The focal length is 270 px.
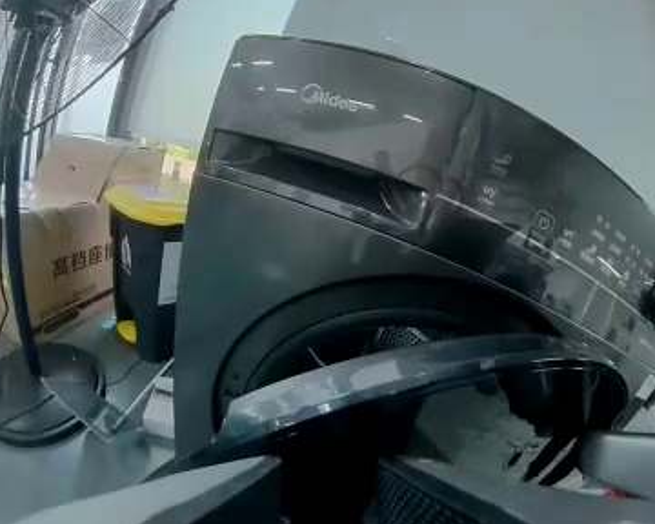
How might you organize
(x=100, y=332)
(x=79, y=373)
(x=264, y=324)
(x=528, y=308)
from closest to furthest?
(x=528, y=308) < (x=264, y=324) < (x=79, y=373) < (x=100, y=332)

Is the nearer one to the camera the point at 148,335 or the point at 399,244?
the point at 399,244

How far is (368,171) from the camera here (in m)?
0.209

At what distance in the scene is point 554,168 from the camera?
0.181 m

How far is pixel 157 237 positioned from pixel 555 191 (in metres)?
0.836

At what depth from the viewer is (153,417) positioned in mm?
575

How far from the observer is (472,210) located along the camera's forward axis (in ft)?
0.650

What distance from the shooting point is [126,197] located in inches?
28.18

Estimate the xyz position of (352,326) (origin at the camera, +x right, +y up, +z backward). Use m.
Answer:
(0.023, -0.058, -0.245)

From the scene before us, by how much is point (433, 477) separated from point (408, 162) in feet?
0.649

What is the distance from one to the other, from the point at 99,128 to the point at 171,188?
1.038m

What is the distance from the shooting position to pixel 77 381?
602mm

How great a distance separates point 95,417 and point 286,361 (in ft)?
2.358

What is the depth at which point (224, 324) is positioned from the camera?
0.265 m

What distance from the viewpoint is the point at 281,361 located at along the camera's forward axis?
0.901 ft

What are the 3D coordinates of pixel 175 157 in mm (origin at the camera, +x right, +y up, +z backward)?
(-719, 532, -1240)

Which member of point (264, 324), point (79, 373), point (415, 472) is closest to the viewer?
point (415, 472)

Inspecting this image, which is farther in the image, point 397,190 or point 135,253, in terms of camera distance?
point 135,253

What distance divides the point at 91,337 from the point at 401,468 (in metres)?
1.191

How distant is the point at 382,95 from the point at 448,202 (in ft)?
0.306

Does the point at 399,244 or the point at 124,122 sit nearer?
the point at 399,244

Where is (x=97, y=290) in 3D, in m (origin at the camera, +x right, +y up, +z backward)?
(-0.939, -0.070, -0.931)

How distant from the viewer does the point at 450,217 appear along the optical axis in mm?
202
